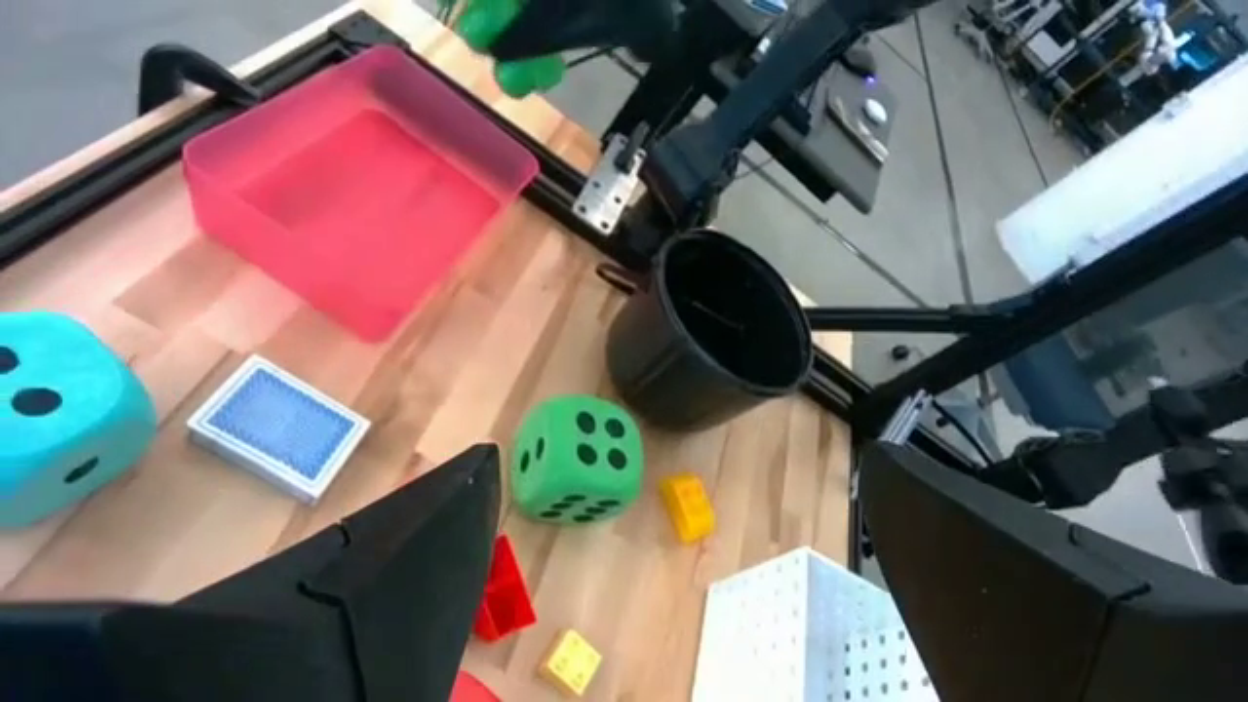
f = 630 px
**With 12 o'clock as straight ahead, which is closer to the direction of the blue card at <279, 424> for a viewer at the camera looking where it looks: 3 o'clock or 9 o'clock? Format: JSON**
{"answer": "9 o'clock"}

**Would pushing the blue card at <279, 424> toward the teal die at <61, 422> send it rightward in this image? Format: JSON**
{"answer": "no"}

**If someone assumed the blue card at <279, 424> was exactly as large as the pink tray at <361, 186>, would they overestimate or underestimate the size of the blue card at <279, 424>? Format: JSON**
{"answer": "overestimate"}

